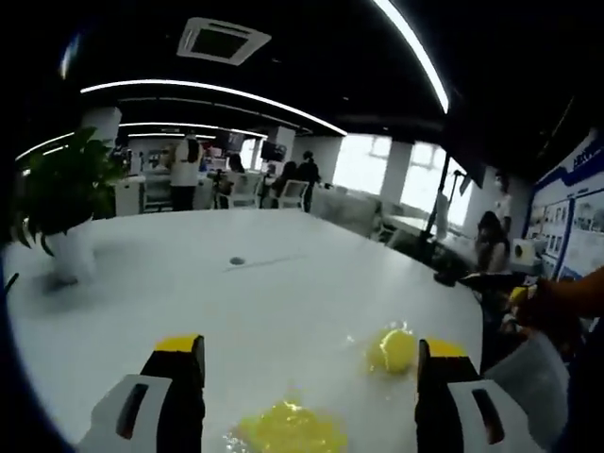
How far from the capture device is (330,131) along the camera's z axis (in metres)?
5.509

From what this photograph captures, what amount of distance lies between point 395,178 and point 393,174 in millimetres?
152

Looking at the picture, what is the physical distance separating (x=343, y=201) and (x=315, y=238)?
49.9 cm

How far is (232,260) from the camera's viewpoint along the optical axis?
48.9 cm

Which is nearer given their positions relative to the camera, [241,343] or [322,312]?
[241,343]

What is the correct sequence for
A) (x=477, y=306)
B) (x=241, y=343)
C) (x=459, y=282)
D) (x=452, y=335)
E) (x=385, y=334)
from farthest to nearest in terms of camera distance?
(x=459, y=282) → (x=477, y=306) → (x=452, y=335) → (x=385, y=334) → (x=241, y=343)

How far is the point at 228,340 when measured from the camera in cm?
25.7

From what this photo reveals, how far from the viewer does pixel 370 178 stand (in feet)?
16.308

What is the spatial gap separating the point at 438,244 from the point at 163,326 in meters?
0.991

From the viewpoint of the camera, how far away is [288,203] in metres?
3.101

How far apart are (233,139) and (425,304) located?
347.3 cm

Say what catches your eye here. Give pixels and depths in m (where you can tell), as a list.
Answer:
- round block (392,349): 0.254 m
- potted plant (57,208)
- squarish block (283,432)
- white table (189,283): 0.354 m

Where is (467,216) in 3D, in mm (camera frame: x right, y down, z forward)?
(3349, -642, 3323)

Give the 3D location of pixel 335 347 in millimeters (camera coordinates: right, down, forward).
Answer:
(37, 163, 292)

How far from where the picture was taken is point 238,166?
2642 millimetres

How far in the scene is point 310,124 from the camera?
5486 mm

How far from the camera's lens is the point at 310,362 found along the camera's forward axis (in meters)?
0.254

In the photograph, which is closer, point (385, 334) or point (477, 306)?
point (385, 334)
